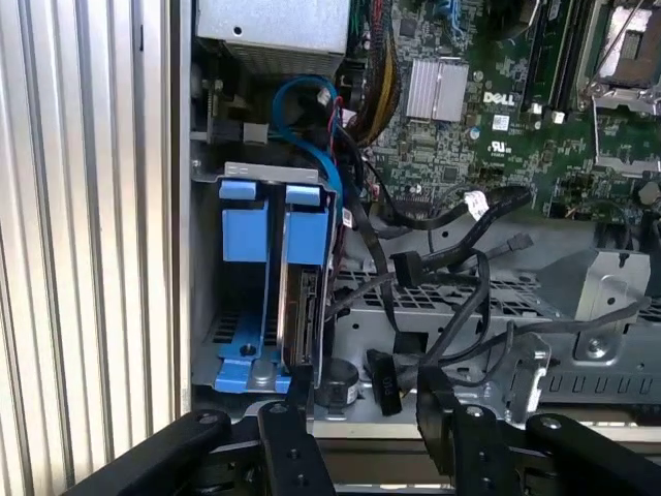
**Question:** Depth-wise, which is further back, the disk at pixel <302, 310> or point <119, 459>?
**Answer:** The disk at pixel <302, 310>.

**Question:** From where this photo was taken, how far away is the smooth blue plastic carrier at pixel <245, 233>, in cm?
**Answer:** Looks like 20.0 centimetres.

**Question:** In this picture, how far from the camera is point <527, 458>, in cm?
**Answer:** I'd estimate 10.3 centimetres.

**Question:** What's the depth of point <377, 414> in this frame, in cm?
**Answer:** Its depth is about 23.2 centimetres.

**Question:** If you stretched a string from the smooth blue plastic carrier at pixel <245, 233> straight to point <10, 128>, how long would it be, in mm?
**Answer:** approx 256 millimetres

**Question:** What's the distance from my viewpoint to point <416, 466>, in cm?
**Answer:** The camera is 23.0 centimetres from point <416, 466>.

